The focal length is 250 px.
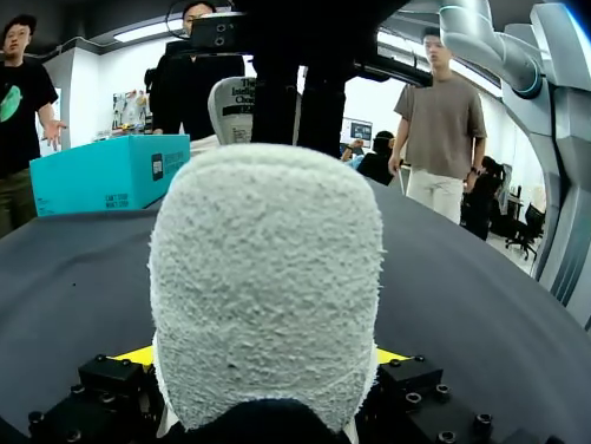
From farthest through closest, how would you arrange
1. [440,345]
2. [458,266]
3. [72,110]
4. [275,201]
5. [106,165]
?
[72,110], [106,165], [458,266], [440,345], [275,201]

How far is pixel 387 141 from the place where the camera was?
195.1 cm

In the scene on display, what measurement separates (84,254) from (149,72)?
108.75 inches

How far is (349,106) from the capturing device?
2999 mm

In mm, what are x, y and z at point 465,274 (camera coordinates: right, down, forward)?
(218, 58, 257)

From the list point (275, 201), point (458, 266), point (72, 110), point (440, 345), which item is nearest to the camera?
point (275, 201)

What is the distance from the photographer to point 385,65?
106 millimetres

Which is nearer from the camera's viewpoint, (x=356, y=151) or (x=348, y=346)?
(x=348, y=346)

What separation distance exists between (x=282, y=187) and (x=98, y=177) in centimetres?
45.9

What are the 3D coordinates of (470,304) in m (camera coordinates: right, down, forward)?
(0.182, 0.075, 0.198)

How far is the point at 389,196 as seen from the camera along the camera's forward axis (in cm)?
66.0

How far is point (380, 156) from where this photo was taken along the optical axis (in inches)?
78.71

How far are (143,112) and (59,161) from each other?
3.128 meters

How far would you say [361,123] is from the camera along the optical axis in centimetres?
297.1

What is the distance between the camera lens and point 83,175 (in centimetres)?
33.4

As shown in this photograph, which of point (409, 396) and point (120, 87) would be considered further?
point (120, 87)

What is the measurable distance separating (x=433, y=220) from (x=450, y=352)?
40.3cm

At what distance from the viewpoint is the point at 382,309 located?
7.39 inches

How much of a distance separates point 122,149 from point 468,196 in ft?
10.673

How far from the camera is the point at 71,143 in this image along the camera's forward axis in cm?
213.8

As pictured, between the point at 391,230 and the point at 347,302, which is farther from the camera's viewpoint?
the point at 391,230

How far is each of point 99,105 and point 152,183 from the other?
3.569 m

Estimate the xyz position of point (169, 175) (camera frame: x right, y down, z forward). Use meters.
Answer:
(-0.291, -0.116, 0.525)
